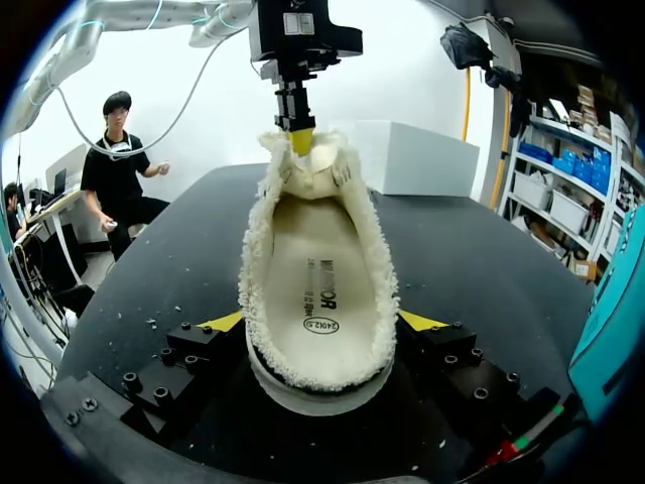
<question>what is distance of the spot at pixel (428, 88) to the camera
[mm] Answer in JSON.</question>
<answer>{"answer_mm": 1187}</answer>
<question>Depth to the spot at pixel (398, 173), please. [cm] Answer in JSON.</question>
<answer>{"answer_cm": 38.0}</answer>
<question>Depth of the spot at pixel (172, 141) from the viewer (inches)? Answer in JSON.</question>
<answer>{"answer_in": 44.6}</answer>
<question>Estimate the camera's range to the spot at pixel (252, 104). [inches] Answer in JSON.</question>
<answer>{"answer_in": 44.4}</answer>
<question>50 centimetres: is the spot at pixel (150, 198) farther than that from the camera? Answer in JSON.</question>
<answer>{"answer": true}</answer>
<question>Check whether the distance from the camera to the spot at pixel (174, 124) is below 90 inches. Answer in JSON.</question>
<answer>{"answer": true}</answer>
